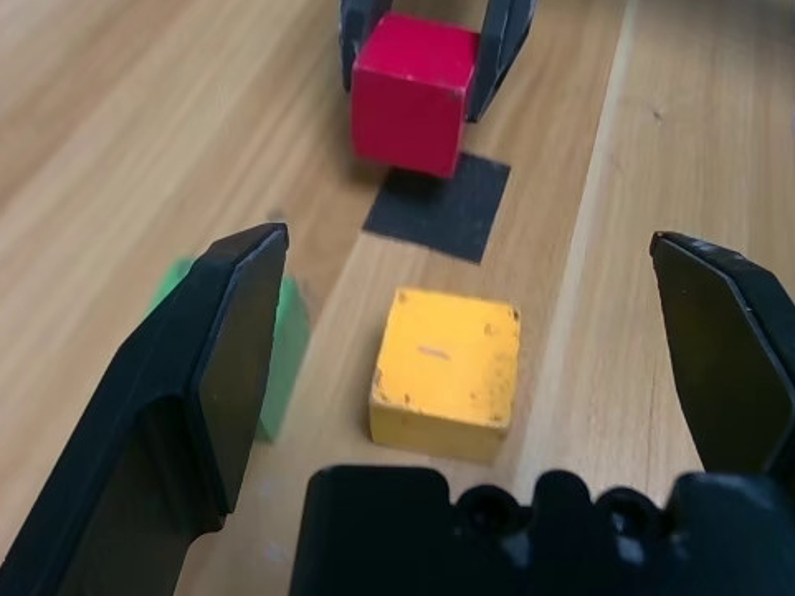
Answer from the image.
the yellow block - width:
40 mm
viewer distance to the yellow block:
184 mm
